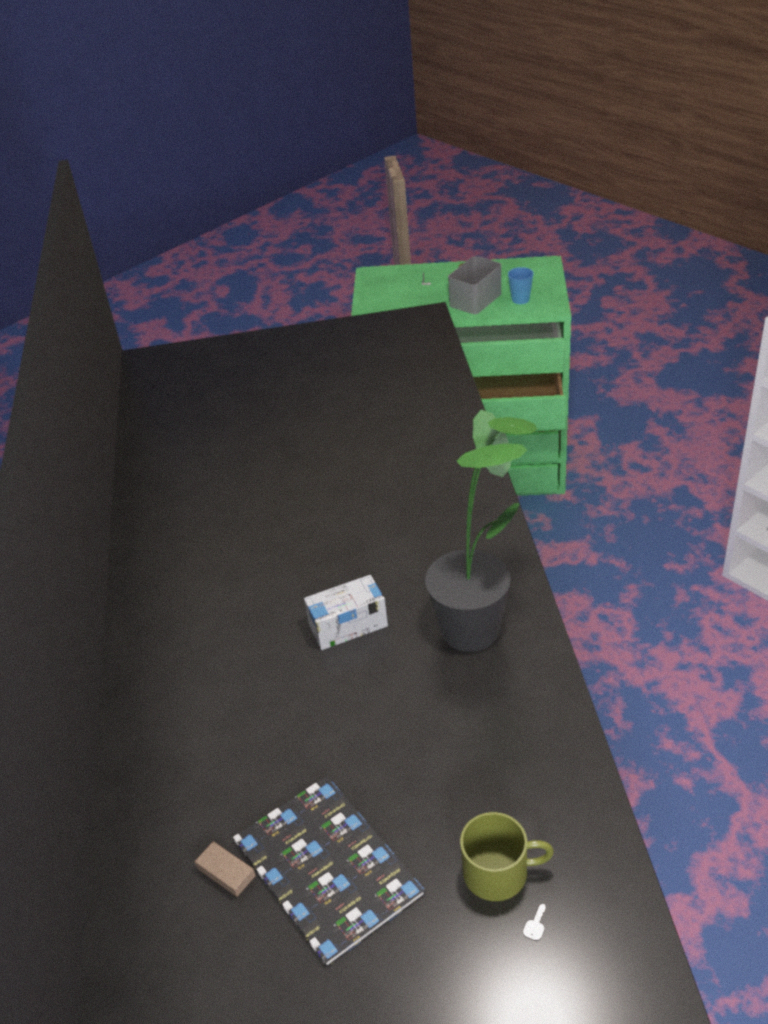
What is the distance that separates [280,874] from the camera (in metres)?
1.573

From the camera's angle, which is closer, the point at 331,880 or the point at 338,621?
the point at 331,880

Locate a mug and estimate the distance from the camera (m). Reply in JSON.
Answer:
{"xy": [497, 851], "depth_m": 1.578}

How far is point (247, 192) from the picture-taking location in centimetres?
464.2

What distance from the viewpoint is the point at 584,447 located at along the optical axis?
3328 mm

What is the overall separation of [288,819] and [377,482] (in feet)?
2.588

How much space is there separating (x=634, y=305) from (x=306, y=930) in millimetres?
2896

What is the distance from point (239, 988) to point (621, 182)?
3717 millimetres

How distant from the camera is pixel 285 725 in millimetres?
1784

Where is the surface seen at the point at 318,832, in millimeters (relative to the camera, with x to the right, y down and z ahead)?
(-96, 471, 1618)

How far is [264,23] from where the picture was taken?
433.0 centimetres

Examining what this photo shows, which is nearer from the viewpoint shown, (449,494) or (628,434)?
(449,494)

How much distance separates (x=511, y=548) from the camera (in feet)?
6.713

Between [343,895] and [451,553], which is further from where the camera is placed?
[451,553]

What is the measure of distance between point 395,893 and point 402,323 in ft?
4.907

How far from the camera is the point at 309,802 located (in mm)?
1658

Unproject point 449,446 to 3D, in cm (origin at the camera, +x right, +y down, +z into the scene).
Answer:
(13.6, -13.6, 228.8)

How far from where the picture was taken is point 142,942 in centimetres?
152.4

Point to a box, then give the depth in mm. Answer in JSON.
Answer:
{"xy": [225, 868], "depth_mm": 1576}
